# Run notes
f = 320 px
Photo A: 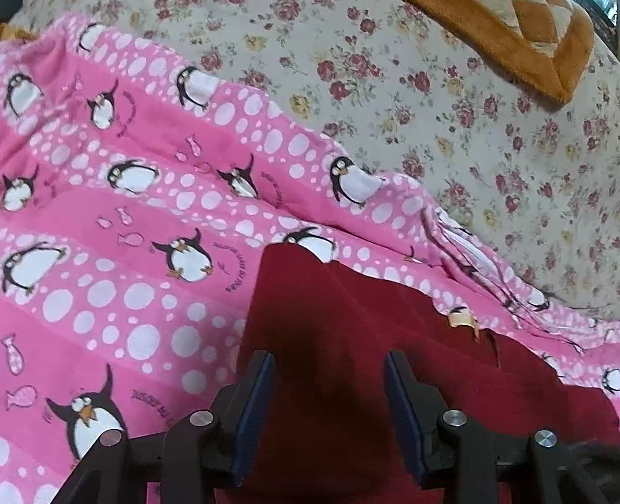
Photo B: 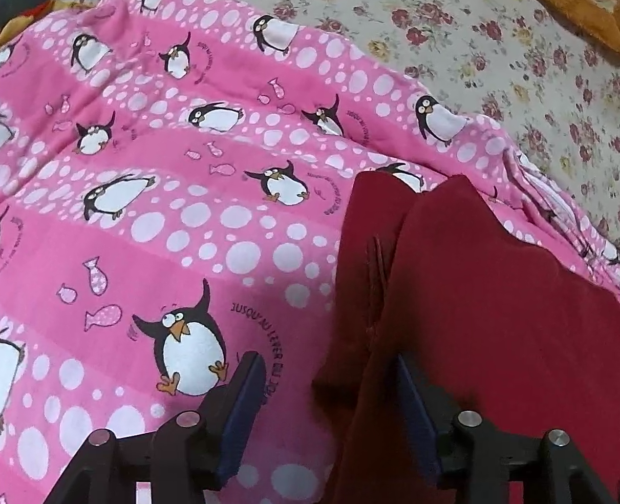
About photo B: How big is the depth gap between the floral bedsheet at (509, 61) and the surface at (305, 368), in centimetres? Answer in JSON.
{"estimate_cm": 12.9}
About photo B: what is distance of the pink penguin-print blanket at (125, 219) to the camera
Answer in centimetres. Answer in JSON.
{"estimate_cm": 16.8}
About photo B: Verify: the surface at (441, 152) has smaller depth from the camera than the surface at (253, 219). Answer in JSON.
{"estimate": false}
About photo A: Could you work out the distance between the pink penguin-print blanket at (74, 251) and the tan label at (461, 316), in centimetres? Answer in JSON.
{"estimate_cm": 34.2}
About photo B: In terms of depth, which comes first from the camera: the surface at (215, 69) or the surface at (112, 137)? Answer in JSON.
{"estimate": "surface at (112, 137)"}
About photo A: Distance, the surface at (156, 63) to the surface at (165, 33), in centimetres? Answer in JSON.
{"estimate_cm": 6.5}
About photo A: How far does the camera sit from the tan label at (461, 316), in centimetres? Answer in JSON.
{"estimate_cm": 28.7}
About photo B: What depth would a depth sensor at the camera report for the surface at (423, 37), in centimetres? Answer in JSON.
{"estimate_cm": 27.3}
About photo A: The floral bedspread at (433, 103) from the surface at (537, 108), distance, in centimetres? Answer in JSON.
{"estimate_cm": 17.3}
